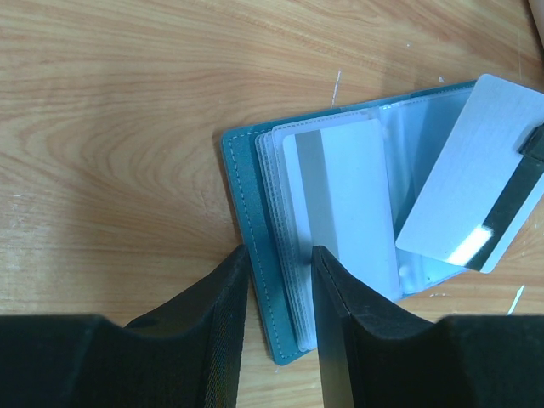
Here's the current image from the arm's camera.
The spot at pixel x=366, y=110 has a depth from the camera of 6.4 inches.
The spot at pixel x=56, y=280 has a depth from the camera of 4.9 inches.
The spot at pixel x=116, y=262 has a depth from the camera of 5.2 inches.
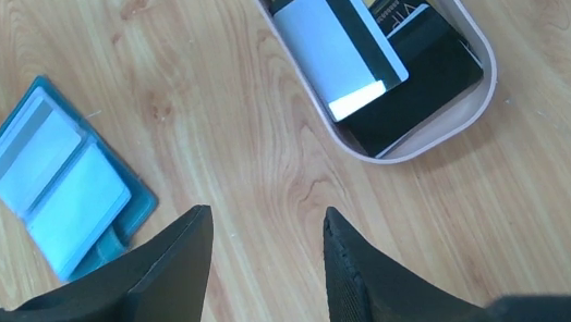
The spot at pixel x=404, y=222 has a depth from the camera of 12.1 inches.
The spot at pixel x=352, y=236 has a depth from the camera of 4.4 inches.
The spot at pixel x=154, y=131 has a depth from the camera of 14.4 inches.
